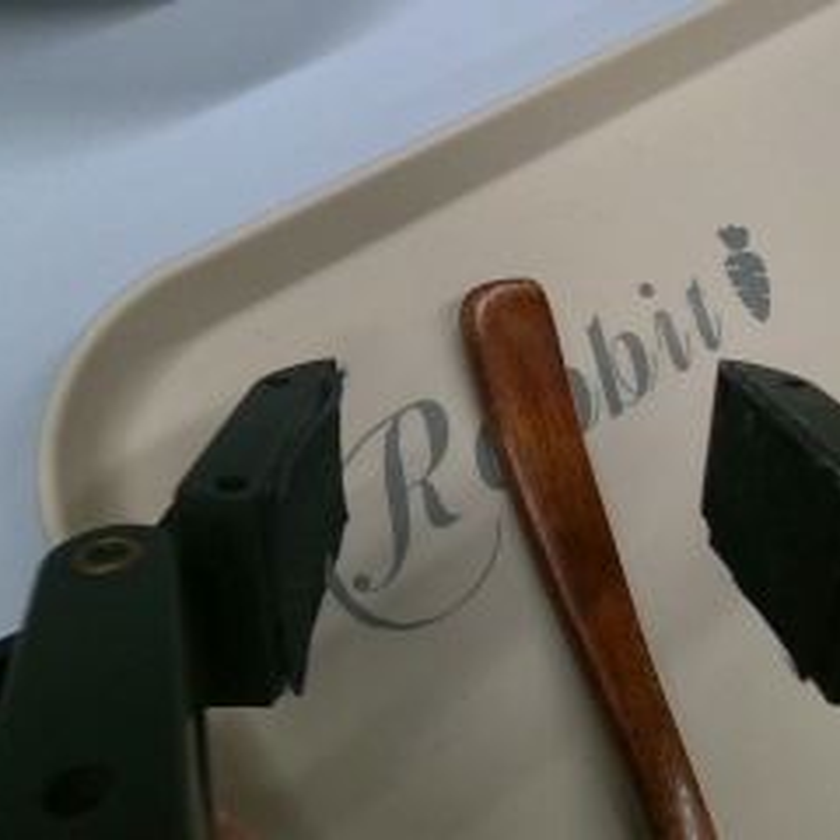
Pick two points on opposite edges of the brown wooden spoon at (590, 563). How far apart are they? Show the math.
Physical span ≈ 1.3 cm
Endpoints: (545, 578), (618, 555)
Apparent span = √((618 - 545)² + (578 - 555)²) = 77 px
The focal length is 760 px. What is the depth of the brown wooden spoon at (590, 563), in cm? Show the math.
Depth = focal length · physical span / apparent span = 760 · 1.3 / 77 = 12.8 cm
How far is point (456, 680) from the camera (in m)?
0.118
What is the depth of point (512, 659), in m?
0.120
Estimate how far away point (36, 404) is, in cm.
12.2
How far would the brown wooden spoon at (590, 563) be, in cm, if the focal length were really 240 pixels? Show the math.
Depth = focal length · physical span / apparent span = 240 · 1.3 / 77 = 4.1 cm
